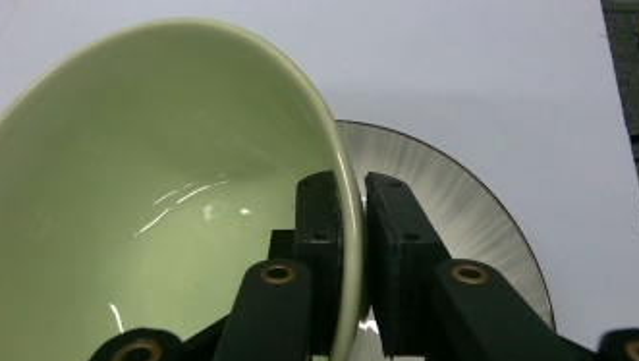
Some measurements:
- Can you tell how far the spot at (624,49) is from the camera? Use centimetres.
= 117.0
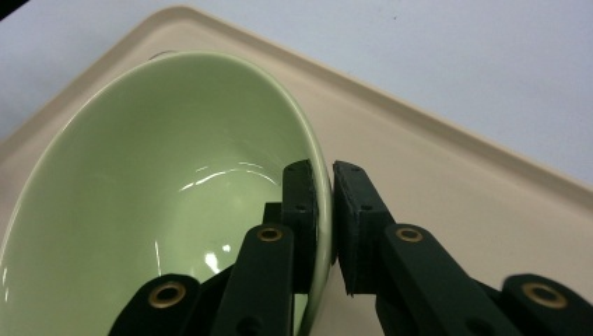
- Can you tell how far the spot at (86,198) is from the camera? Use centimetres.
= 12.7
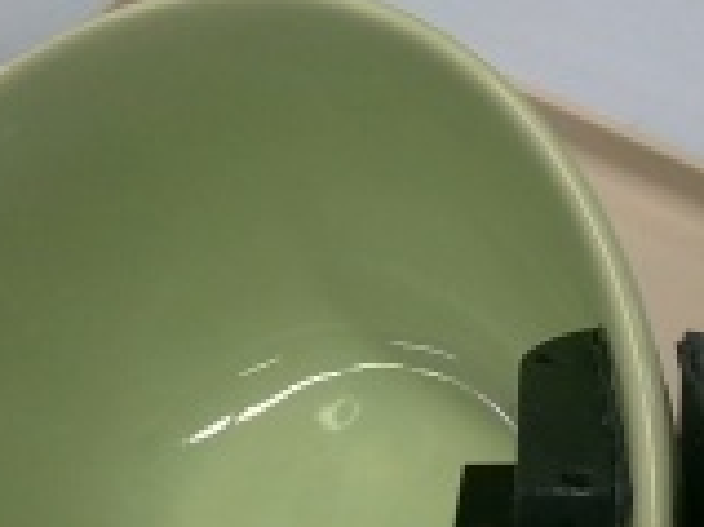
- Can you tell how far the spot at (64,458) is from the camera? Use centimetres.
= 15.7
